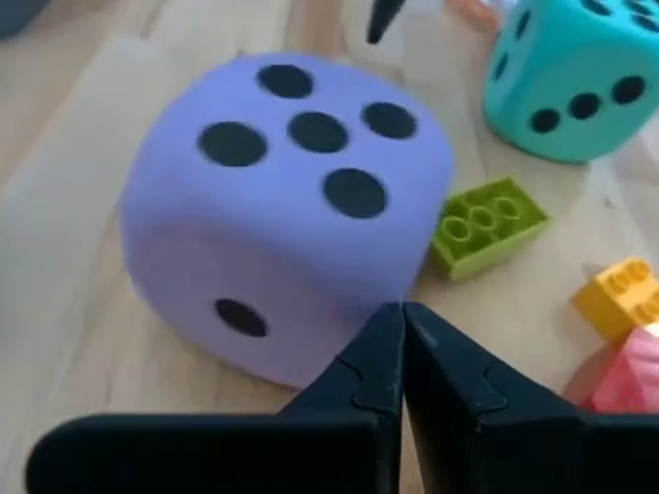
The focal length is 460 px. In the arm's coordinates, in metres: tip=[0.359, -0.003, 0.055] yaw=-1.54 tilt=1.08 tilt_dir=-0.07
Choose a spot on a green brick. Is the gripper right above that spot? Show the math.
Green brick: at (494, 219)
Spot straight below the gripper: (356, 422)
Gap right in the picture: about 0.057 m
Gap up in the picture: about 0.085 m
Picture right, in the arm's axes = (cos(yaw), sin(yaw)) = (cos(-1.54), sin(-1.54)) = (0.031, -1.000)
Picture up, in the arm's axes = (-sin(yaw), cos(yaw)) = (1.000, 0.031)
Move = gap right * picture right + gap up * picture up = 0.057 * (0.031, -1.000) + 0.085 * (1.000, 0.031) = (0.087, -0.054) m
New position = tip + move = (0.359, -0.003) + (0.087, -0.054) = (0.446, -0.057) m
Length of the move = sqrt(0.087^2 + (-0.054)^2) = 0.102 m
Lined up (within 0.02 m)? 0.102 >= 0.02, so no
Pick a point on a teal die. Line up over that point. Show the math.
Teal die: at (584, 62)
Spot straight below the gripper: (356, 422)
Gap right in the picture: about 0.102 m
Gap up in the picture: about 0.164 m
Picture right, in the arm's axes = (cos(yaw), sin(yaw)) = (cos(-1.54), sin(-1.54)) = (0.031, -1.000)
Picture up, in the arm's axes = (-sin(yaw), cos(yaw)) = (1.000, 0.031)
Move = gap right * picture right + gap up * picture up = 0.102 * (0.031, -1.000) + 0.164 * (1.000, 0.031) = (0.167, -0.097) m
New position = tip + move = (0.359, -0.003) + (0.167, -0.097) = (0.526, -0.100) m
Length of the move = sqrt(0.167^2 + (-0.097)^2) = 0.193 m
Lined up already (within 0.02 m)? 0.193 >= 0.02, so no
